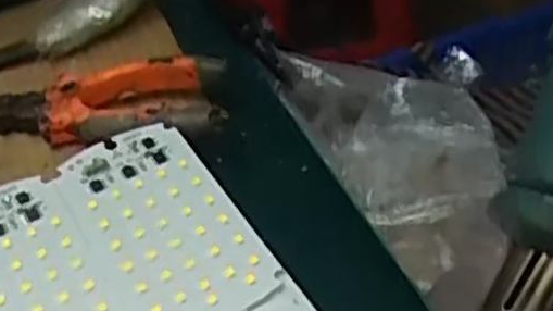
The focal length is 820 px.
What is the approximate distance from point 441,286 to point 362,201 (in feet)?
0.46

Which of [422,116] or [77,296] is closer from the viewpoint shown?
[77,296]

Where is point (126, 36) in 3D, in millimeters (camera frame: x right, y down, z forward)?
(-81, -64, 438)

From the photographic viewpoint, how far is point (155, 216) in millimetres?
281

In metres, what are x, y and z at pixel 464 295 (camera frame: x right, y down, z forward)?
(0.111, 0.083, 0.492)

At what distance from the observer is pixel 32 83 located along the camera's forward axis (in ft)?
1.36

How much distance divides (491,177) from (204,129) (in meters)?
0.29

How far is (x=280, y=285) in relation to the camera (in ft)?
0.87

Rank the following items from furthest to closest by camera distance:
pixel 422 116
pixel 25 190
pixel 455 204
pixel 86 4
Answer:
pixel 422 116, pixel 455 204, pixel 86 4, pixel 25 190

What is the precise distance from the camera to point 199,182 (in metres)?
0.29

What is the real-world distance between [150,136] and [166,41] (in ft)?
0.45

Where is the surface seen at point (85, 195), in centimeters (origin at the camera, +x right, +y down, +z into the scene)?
(-6.8, 1.4, 28.8)

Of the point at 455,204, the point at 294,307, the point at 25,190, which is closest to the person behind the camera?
the point at 294,307

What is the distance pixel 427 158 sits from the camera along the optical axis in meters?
0.63

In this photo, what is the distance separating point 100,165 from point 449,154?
1.236 feet

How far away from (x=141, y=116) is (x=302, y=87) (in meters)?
0.31

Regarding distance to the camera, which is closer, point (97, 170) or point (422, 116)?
point (97, 170)

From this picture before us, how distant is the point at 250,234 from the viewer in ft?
0.91

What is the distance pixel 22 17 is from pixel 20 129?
101mm

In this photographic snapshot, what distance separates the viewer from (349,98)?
662 mm

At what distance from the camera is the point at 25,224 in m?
0.28

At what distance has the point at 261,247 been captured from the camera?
0.27m

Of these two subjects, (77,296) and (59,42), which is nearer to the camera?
(77,296)
